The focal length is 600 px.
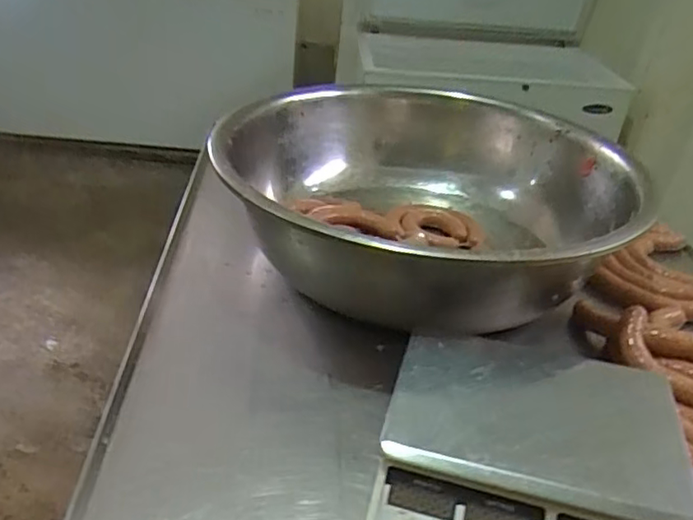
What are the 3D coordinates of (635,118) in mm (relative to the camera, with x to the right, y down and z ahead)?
(1188, -583, 2460)

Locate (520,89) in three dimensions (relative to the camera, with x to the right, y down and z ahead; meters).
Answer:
(0.640, -0.628, 2.204)

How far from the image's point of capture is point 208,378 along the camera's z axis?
93.0 cm

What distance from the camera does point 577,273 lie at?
36.39 inches

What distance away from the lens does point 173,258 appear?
1.079 meters

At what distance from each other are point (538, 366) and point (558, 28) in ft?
5.604

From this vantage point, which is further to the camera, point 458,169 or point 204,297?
point 458,169

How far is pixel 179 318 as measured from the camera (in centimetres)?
102.3

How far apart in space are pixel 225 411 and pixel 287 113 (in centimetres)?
62.5

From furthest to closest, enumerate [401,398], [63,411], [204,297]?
[63,411], [204,297], [401,398]

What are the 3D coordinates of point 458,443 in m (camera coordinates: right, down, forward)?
(0.119, 0.196, 0.638)

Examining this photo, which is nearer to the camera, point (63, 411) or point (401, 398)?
point (401, 398)

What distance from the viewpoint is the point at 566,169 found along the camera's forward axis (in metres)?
1.178

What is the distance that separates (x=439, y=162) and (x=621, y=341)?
576 mm

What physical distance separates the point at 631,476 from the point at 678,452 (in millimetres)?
66

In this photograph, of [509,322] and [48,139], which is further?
[48,139]

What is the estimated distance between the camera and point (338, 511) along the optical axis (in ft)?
2.245

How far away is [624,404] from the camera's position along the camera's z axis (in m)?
0.697

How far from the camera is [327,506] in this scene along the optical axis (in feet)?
2.264

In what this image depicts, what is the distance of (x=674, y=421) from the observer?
0.671m

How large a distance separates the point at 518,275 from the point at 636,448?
0.916 ft

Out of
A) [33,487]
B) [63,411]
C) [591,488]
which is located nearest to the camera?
[591,488]

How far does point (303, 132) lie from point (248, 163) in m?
0.133
